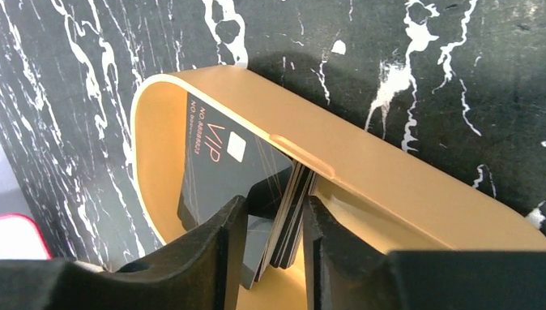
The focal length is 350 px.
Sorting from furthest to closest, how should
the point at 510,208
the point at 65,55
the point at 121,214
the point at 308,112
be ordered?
1. the point at 121,214
2. the point at 65,55
3. the point at 308,112
4. the point at 510,208

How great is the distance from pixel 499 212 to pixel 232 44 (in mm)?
133

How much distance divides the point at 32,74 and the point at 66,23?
0.122 m

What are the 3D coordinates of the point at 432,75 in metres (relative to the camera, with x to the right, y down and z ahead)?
(0.054, -0.027, 0.116)

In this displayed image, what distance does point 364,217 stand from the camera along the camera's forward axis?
0.148m

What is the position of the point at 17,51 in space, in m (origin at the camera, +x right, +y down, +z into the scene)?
(-0.264, -0.107, 0.375)

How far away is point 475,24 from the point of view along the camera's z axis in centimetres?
10.3

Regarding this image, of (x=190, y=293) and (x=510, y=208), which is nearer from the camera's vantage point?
(x=190, y=293)

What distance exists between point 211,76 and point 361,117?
64 mm

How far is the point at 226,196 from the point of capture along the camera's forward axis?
163 millimetres

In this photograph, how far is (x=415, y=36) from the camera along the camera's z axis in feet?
0.380

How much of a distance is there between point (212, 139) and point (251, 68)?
4.1 centimetres

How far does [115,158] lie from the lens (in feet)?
1.006

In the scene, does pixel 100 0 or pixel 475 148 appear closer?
pixel 475 148

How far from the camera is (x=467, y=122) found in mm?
114

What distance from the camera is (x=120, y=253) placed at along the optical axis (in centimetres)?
38.3

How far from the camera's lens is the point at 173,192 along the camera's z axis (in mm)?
194

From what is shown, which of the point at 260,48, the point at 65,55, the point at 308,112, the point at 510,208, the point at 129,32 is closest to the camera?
the point at 510,208

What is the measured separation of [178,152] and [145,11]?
0.291 feet

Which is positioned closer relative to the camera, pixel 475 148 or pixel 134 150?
pixel 475 148

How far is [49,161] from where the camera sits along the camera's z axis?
0.437 m

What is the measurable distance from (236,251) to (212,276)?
35mm

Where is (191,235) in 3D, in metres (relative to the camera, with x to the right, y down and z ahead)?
(-0.022, 0.022, 0.098)
